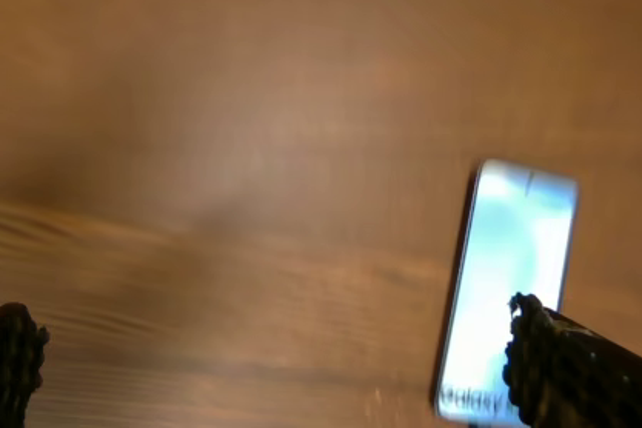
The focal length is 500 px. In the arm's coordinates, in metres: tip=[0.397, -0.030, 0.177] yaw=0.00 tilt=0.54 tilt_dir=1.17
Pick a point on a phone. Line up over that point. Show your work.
Phone: pixel (525, 199)
Where the gripper would land: (198, 225)
Offset right in the picture ≈ 0.201 m
Offset up in the picture ≈ 0.015 m
Picture right, in the arm's axes = (cos(yaw), sin(yaw)) = (cos(0.00), sin(0.00)) = (1.000, 0.000)
Picture up, in the arm's axes = (-sin(yaw), cos(yaw)) = (0.000, 1.000)
Move = offset right × picture right + offset up × picture up = 0.201 × (1.000, 0.000) + 0.015 × (0.000, 1.000) = (0.201, 0.015) m
Goal = tip + move = (0.397, -0.030) + (0.201, 0.015) = (0.598, -0.015) m
Length of the move = √(0.201² + 0.015²) = 0.202 m
Lined up already (within 0.02 m)? 0.202 ≥ 0.02, so no
